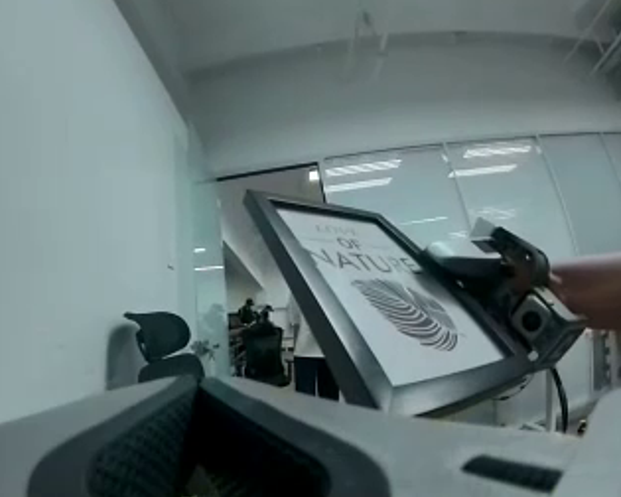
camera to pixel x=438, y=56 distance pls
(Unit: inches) Approx. 109 inches
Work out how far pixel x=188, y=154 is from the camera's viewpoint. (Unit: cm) Approx. 179 centimetres
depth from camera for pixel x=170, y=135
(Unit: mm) Approx. 1488 millimetres
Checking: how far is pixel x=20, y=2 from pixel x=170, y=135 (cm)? Approx. 113 centimetres
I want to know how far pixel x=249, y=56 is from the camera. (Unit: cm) Approx. 239 centimetres
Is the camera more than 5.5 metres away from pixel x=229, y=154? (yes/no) No
